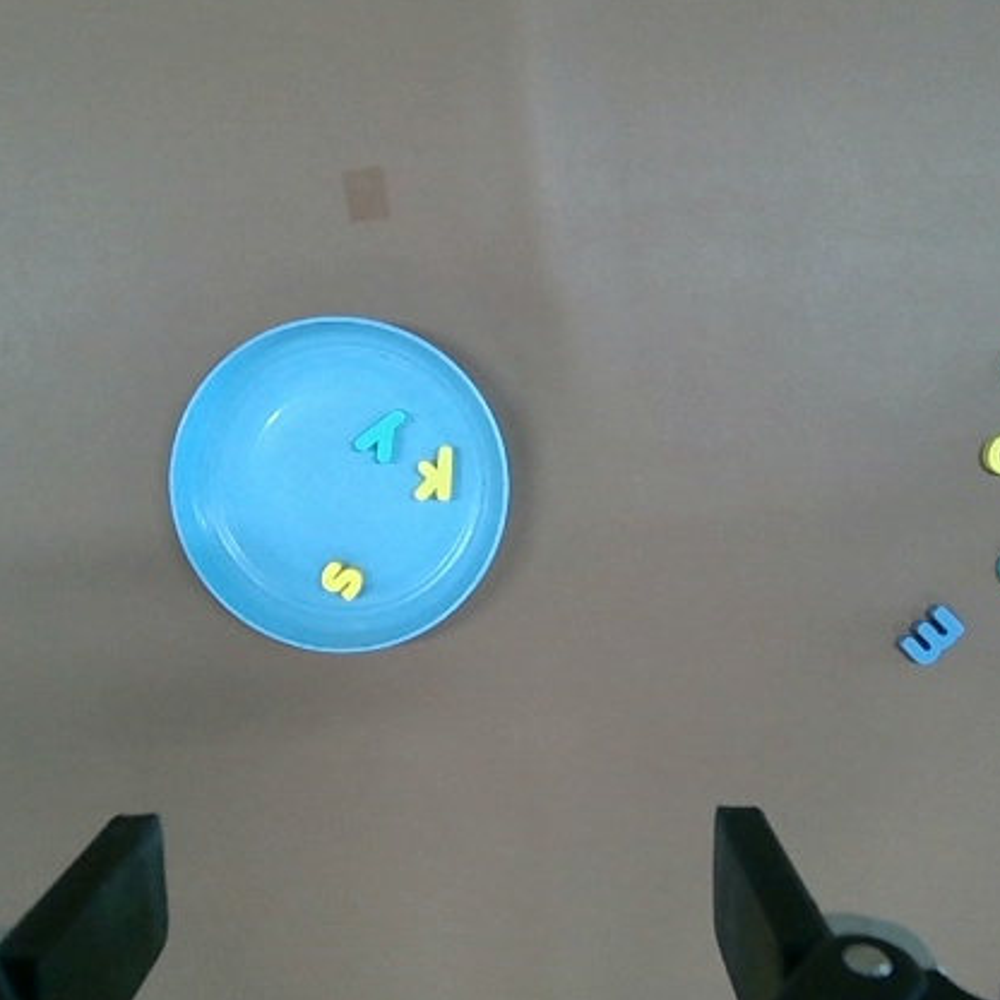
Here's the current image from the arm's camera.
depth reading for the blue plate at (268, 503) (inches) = 22.2
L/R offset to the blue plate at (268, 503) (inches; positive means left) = 5.2
